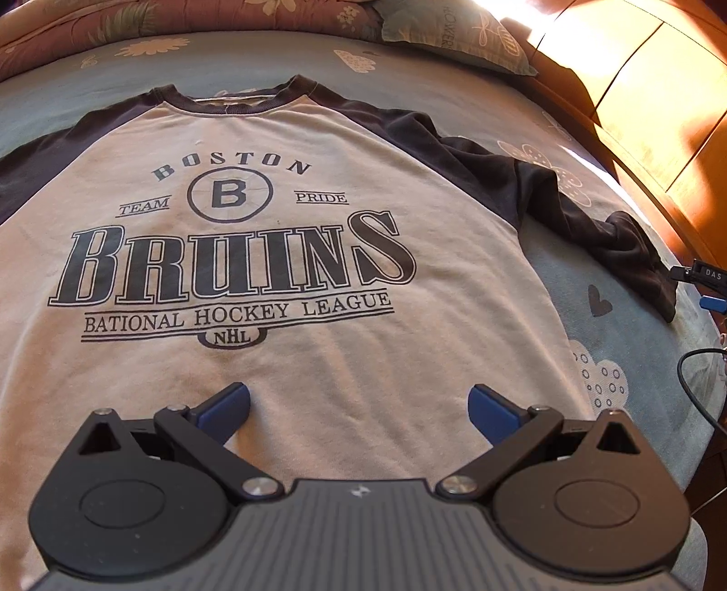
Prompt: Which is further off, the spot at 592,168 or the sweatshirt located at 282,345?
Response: the spot at 592,168

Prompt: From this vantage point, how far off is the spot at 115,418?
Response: ~7.6 cm

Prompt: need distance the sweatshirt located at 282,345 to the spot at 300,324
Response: ~1.5 cm

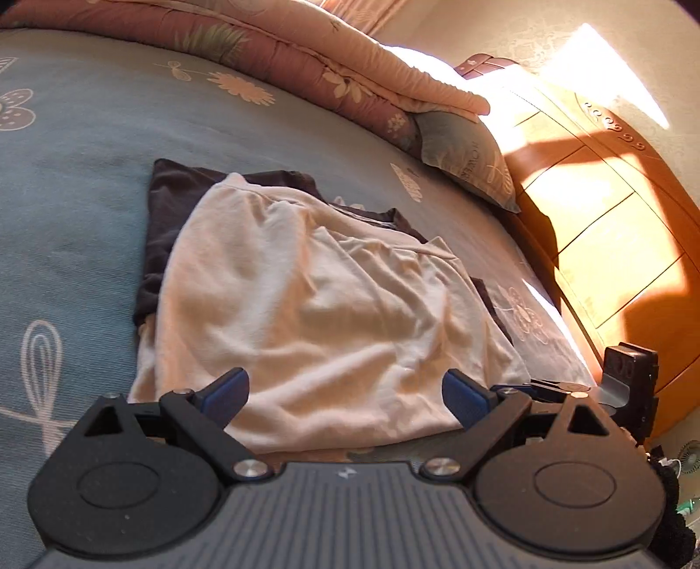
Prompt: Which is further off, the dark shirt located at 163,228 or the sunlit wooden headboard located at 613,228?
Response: the sunlit wooden headboard

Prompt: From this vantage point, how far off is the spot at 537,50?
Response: ~107.5 cm

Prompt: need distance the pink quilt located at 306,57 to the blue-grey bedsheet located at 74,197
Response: ~68.8 cm

